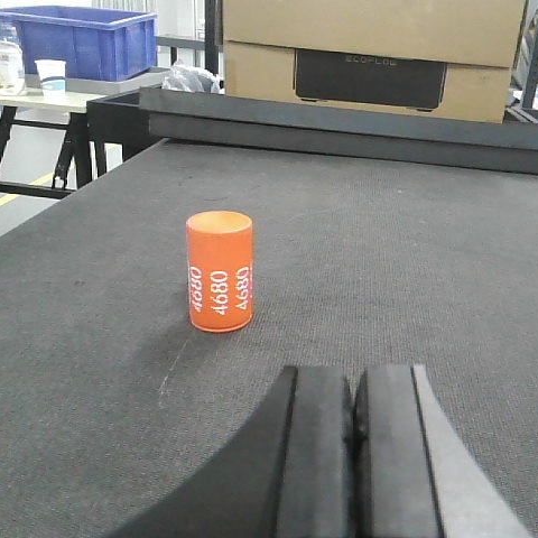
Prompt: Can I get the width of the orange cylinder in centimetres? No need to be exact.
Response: 4 centimeters

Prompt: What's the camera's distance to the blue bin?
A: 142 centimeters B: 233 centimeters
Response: A

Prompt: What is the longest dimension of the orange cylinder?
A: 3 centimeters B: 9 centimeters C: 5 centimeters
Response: B

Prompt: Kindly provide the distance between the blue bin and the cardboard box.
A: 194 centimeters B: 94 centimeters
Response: B

